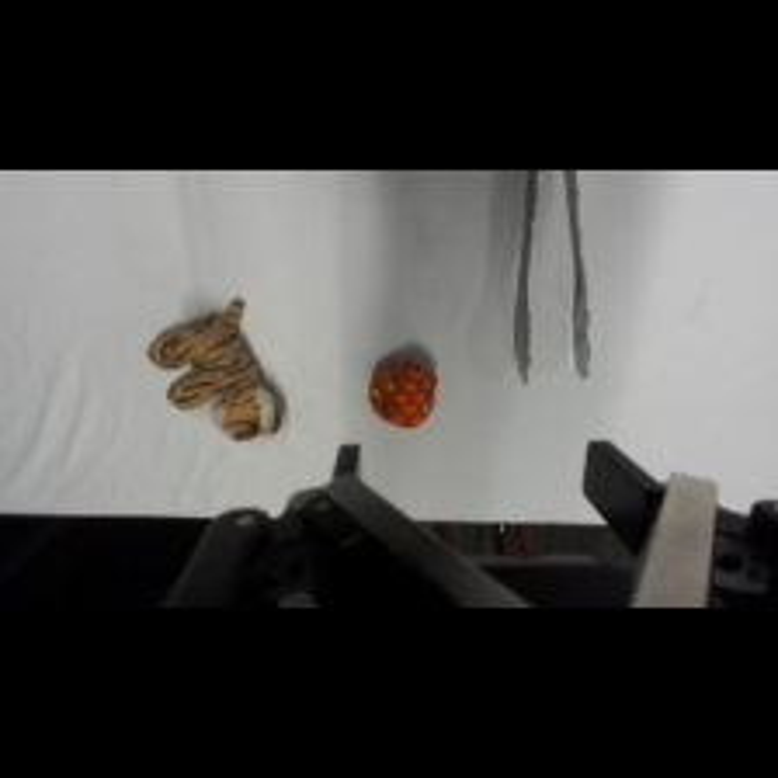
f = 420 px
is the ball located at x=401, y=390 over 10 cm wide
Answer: No.
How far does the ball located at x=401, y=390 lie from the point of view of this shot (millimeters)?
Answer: Roughly 389 mm.
